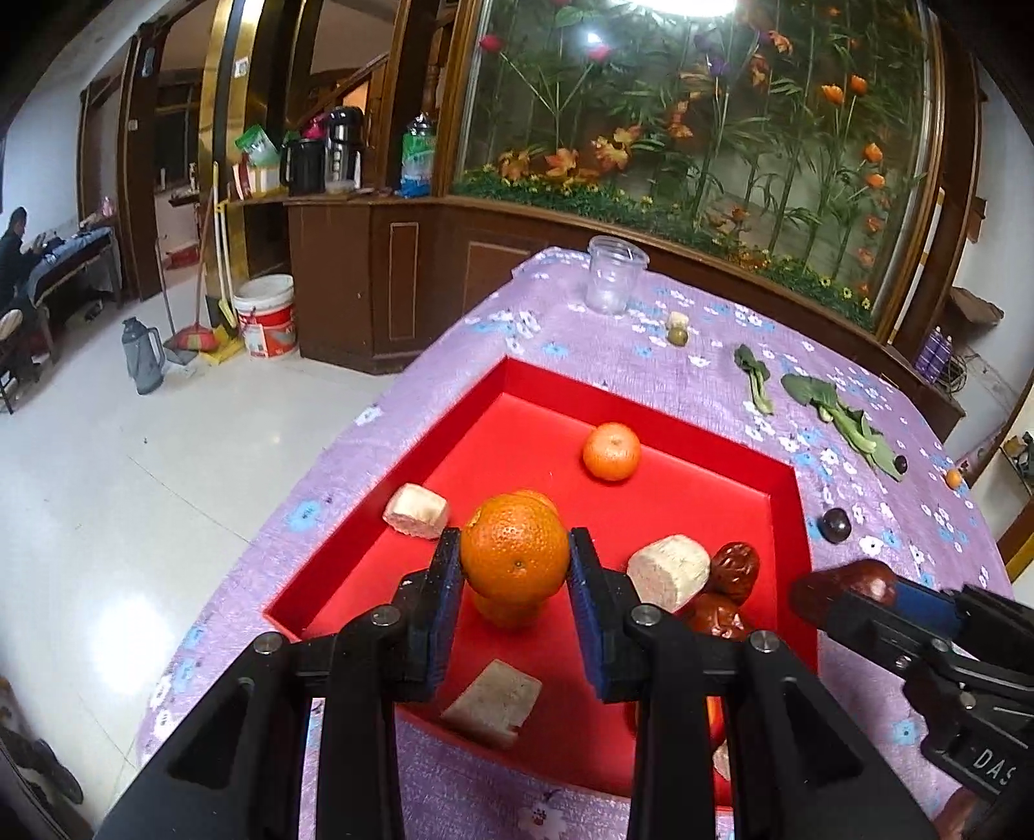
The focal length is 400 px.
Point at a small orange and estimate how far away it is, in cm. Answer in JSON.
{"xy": [612, 453], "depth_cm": 23.5}
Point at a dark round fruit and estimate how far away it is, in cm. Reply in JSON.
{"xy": [834, 526], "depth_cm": 22.8}
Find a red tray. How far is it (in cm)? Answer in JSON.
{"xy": [518, 430], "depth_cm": 27.7}
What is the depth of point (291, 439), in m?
1.254
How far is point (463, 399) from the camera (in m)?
0.243
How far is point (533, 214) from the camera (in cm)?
118.3
